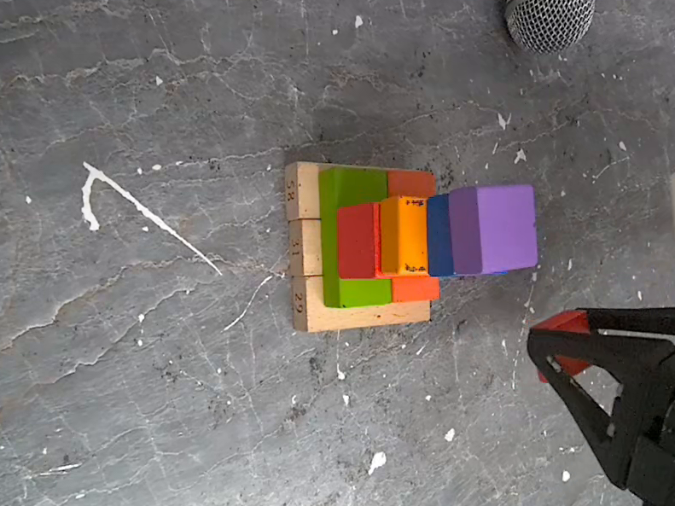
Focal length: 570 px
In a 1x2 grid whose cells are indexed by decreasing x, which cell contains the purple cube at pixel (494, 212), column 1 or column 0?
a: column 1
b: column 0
b
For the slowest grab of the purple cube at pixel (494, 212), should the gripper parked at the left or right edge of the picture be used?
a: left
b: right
a
